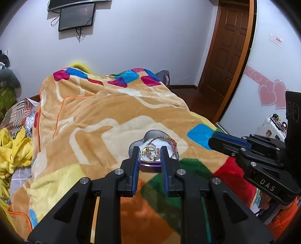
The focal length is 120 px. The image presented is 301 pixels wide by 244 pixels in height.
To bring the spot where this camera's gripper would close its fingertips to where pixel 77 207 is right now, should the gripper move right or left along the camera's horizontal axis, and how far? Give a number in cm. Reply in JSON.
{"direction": "left", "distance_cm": 4.1}

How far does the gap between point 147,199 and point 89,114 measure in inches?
10.69

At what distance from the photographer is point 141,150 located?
0.235m

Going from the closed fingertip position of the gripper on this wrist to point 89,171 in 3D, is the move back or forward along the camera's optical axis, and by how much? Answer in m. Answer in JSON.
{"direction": "forward", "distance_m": 0.034}

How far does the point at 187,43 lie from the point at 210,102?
1128 millimetres

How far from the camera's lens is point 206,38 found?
1.533m

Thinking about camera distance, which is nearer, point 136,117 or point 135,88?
point 136,117

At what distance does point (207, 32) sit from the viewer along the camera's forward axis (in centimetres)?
144.3

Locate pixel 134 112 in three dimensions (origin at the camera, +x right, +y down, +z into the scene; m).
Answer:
(-0.049, -0.025, 0.340)

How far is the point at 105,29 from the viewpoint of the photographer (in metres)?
0.929

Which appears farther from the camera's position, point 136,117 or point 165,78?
point 165,78

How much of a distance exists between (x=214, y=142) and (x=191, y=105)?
5.506 feet

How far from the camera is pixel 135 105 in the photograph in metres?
0.361

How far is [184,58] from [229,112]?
116.9 centimetres

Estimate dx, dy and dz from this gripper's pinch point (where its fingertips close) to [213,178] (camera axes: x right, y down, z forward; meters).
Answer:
(0.045, 0.006, -0.064)

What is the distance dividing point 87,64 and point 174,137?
4.482 feet

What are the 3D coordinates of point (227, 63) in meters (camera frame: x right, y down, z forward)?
(1.240, -0.926, 1.387)

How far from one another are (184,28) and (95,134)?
188.2 centimetres

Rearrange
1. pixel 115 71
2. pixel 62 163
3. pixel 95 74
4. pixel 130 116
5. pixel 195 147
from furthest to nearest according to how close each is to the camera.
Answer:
1. pixel 115 71
2. pixel 95 74
3. pixel 130 116
4. pixel 195 147
5. pixel 62 163

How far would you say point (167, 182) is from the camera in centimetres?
7.2

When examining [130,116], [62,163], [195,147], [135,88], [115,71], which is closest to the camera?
[62,163]

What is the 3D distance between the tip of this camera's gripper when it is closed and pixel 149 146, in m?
0.112

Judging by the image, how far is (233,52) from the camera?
1.225 meters

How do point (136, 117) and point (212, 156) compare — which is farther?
point (136, 117)

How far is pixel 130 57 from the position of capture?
132.1 cm

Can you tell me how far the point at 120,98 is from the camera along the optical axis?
1.198 feet

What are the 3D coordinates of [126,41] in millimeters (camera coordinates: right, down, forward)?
(-304, -976, 1138)
